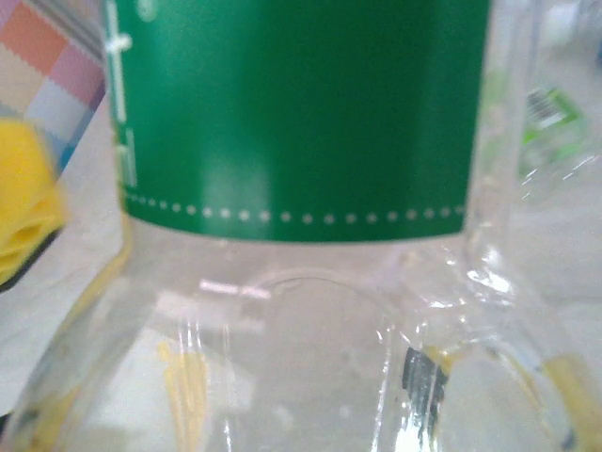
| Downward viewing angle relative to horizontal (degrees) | 56 |
